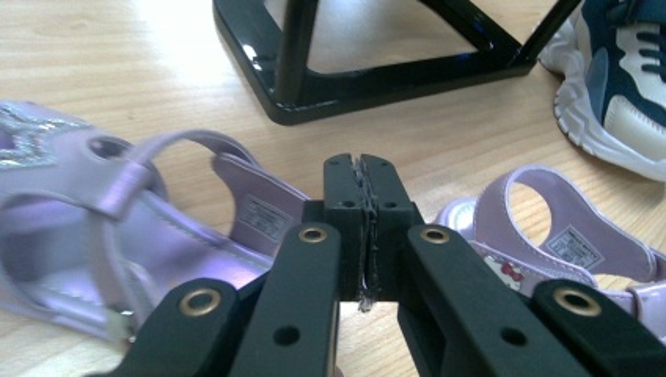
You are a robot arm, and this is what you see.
- Please tell me the depth of the black stand at x=354, y=77 as seen from the camera. Round it. Reply in plain English.
- The black stand at x=354, y=77 sits about 24 cm away.
- Q: distance between the point at x=525, y=172 and the point at x=498, y=41? Round it. Reply in plain English.
- Just about 23 cm.
- Give an estimate of the distance between the point at x=459, y=236 and the black stand at x=354, y=77. Round it. Reply in plain English.
- 18 cm or so.
- Can you tell how far the point at x=215, y=186 is from the camera? Round it. Reply in plain English.
- The point at x=215, y=186 sits about 18 cm away.
- What's the camera depth reading for the point at x=459, y=236? Round it. Reply in plain English.
- I'd say 8 cm.
- depth of the point at x=525, y=172
Round it. Reply in plain English.
- Estimated at 15 cm.
